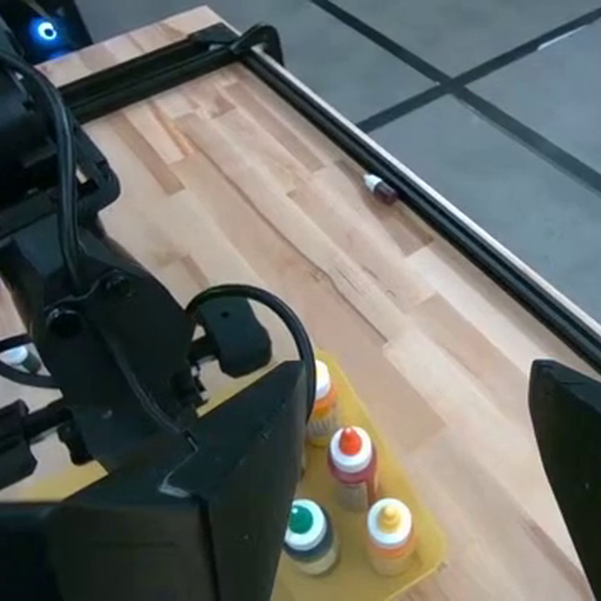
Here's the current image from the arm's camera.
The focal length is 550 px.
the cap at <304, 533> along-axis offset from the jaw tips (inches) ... 6.3
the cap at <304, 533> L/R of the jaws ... left
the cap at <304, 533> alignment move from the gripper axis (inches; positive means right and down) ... -2.2, 7.6
